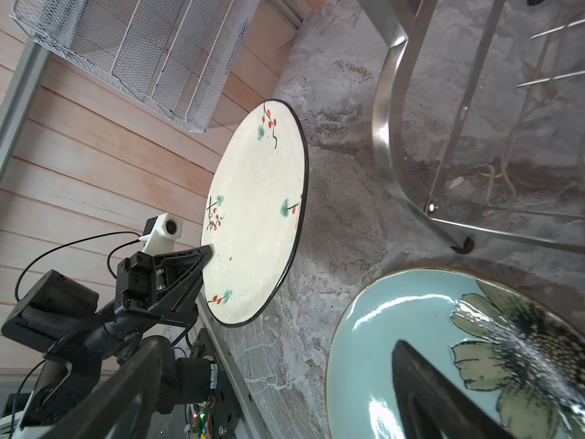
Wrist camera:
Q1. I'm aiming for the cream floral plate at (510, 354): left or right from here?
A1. Right

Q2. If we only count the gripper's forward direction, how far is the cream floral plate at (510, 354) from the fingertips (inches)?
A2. 1.9 in

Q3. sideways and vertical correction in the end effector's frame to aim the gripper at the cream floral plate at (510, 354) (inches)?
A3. Right: 6.1 in and down: 2.5 in

